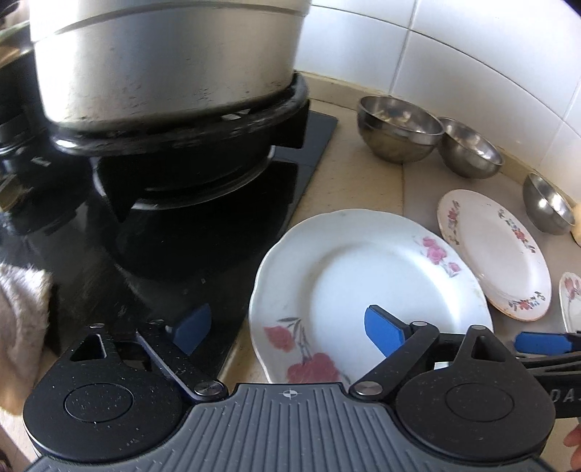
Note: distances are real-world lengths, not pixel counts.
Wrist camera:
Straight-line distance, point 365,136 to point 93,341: 0.323 m.
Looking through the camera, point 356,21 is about 0.317 m away.
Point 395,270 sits 0.199 m from the camera.
